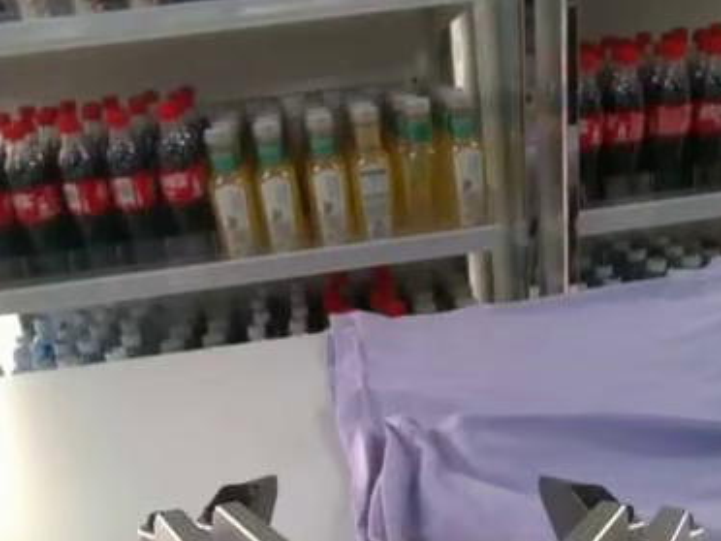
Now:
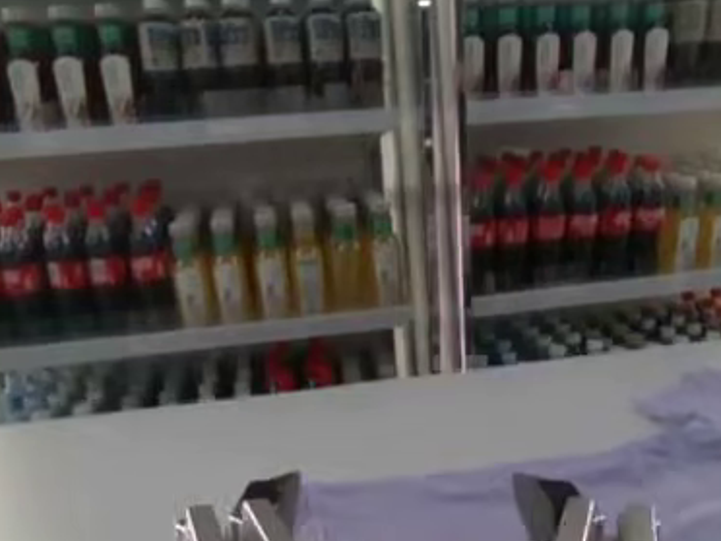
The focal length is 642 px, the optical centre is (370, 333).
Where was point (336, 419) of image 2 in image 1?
[451, 365]
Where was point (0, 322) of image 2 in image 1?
[16, 257]
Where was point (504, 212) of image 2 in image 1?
[616, 102]
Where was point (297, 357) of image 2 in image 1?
[360, 289]
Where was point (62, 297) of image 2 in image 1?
[84, 225]
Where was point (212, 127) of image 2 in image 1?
[252, 4]
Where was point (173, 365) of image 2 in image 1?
[218, 302]
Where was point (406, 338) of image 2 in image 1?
[483, 264]
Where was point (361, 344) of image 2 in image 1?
[432, 272]
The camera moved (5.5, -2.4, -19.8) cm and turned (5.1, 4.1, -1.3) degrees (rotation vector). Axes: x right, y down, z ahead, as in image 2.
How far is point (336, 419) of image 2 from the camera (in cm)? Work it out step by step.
Same point in image 1: (451, 365)
Lens distortion: small
With the camera's turn undone = (451, 365) rotated by (-5.1, -4.1, 1.3) degrees = (404, 424)
Disparity in x = 404 - 336 = 68 px
Pixels from centre = 404 - 370 = 34 px
Depth = (focal length * move right - pixels from centre * move ahead) / disparity = (642 * 5.5 - 34 * (-19.8)) / 68 = (3531 - (-673.2)) / 68 = 4204.2 / 68 = 61.8 cm
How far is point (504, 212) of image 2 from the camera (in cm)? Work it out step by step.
Same point in image 1: (616, 102)
Lens distortion: small
With the camera's turn undone = (616, 102) rotated by (-5.1, -4.1, 1.3) degrees = (563, 174)
Disparity in x = 563 - 504 = 59 px
Pixels from centre = 563 - 370 = 193 px
Depth = (focal length * move right - pixels from centre * move ahead) / disparity = (642 * 5.5 - 193 * (-19.8)) / 59 = (3531 - (-3821.4)) / 59 = 7352.4 / 59 = 124.6 cm
